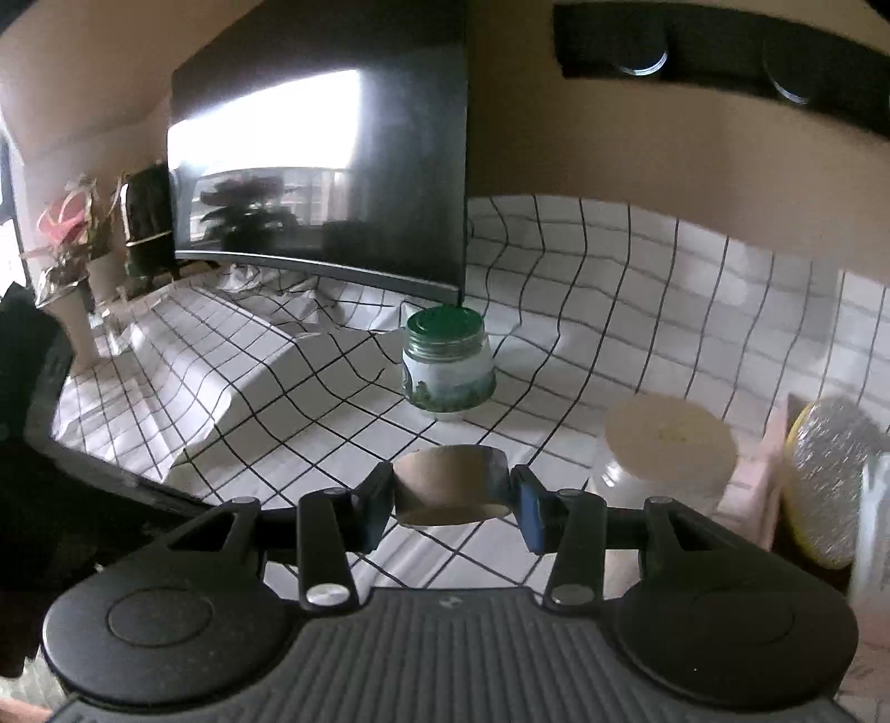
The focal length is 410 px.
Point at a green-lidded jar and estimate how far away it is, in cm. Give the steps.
Position in the image: (449, 365)
Edges: (447, 306), (450, 412)
Apparent span = sqrt((450 - 447)^2 + (412 - 306)^2) = 106 px
Real span: about 9.3 cm
Depth = focal length * real span / apparent span = 410 * 9.3 / 106 = 36.0 cm
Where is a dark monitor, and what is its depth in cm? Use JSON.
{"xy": [316, 142], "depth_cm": 38.7}
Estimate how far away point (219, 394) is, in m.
0.363
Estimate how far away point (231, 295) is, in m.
0.574
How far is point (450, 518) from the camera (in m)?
0.122
